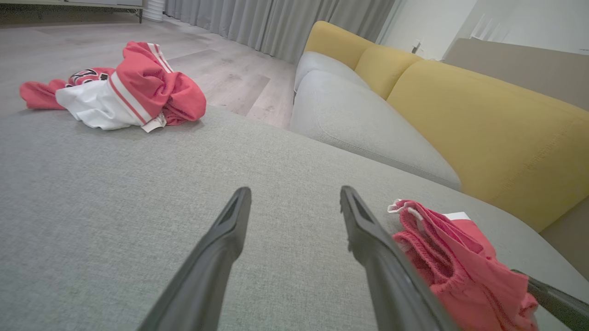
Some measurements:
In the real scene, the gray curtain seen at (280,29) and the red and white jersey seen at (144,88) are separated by 3572 millimetres, point to point.
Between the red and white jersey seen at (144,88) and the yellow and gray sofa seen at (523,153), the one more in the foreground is the red and white jersey.
